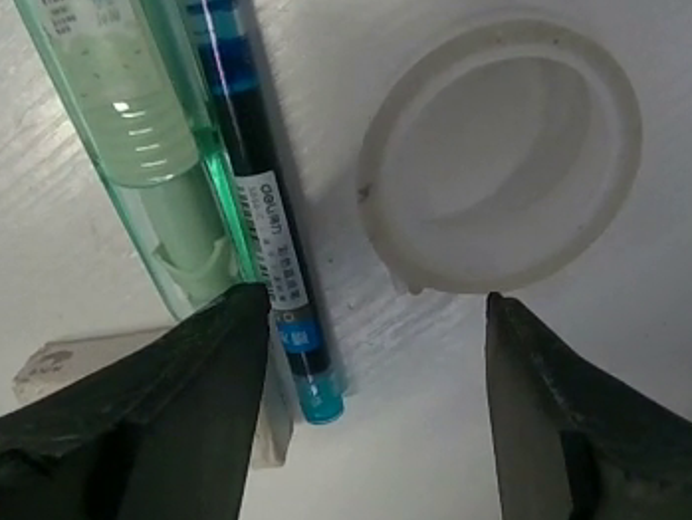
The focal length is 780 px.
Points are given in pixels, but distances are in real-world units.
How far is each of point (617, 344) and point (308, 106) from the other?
84mm

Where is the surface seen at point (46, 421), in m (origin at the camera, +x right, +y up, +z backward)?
(-0.032, -0.017, -0.086)

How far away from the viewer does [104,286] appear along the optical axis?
17.5cm

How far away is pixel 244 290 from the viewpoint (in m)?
0.145

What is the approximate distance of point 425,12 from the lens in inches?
5.59

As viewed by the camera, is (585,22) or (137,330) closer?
(585,22)

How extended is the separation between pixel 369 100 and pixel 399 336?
2.08 inches

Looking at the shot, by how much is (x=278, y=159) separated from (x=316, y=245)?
0.79 inches

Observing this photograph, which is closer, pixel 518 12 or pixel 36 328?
pixel 518 12

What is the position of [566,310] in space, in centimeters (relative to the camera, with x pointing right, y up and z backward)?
(4.7, -1.1, -16.5)

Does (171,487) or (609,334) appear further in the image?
(609,334)

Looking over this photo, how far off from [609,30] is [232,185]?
3.06 inches

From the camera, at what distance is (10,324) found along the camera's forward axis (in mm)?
181

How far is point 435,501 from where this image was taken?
0.625ft

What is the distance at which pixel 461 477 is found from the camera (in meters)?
0.187

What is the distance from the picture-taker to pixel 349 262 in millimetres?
166

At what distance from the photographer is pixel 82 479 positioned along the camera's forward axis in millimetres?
70
